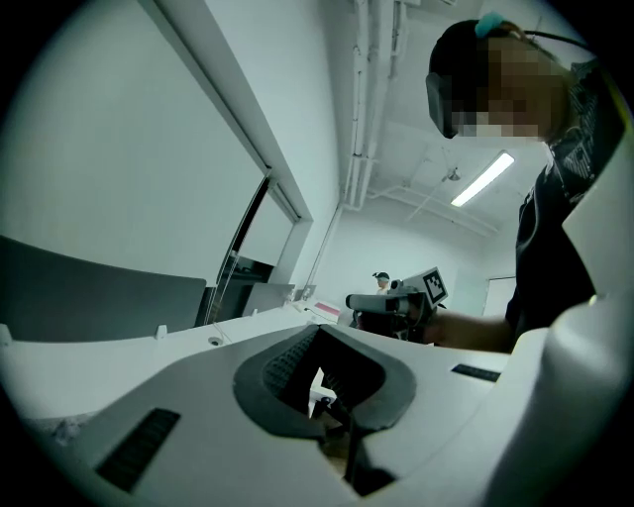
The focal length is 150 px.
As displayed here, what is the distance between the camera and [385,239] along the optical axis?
2.807 metres

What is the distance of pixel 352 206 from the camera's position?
2.762 meters

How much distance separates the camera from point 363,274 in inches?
107.74

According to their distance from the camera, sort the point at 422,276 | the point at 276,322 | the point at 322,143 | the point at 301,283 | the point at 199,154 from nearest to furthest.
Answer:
the point at 422,276, the point at 199,154, the point at 276,322, the point at 322,143, the point at 301,283

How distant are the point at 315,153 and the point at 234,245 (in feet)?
3.297

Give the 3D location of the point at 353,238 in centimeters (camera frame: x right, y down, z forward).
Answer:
(72.2, -28.5, 289.0)

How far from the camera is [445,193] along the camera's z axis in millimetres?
2339

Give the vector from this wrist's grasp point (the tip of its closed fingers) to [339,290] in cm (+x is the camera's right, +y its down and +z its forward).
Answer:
(42.0, 66.0, 262.8)

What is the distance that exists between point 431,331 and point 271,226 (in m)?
1.314

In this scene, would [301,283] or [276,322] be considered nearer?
[276,322]

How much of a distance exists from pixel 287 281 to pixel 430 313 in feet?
4.954

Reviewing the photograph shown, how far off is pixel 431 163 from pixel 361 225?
1.696m

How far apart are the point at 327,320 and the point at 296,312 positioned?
36.8 cm

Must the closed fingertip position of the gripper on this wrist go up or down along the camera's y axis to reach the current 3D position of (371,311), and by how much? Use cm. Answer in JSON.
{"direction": "down", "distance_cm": 4.5}

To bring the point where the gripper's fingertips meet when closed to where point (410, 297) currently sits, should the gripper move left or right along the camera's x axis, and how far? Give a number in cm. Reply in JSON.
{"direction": "right", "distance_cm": 15.5}

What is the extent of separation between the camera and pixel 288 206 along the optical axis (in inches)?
55.84

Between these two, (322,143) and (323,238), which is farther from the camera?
(323,238)

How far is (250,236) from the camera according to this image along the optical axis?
1.068 m

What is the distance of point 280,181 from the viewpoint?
1082 mm

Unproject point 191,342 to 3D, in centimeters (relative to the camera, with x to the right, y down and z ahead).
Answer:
(-48.9, 35.2, 43.5)

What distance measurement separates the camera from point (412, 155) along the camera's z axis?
77.10 inches

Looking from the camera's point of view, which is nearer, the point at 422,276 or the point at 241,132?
the point at 422,276

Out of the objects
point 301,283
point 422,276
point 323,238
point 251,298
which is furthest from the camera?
point 323,238

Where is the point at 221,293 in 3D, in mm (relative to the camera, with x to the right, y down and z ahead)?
(-675, 292, 945)

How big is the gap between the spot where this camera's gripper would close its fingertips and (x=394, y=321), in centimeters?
20.5

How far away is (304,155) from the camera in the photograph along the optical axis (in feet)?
3.303

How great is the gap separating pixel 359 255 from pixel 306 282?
1114 mm
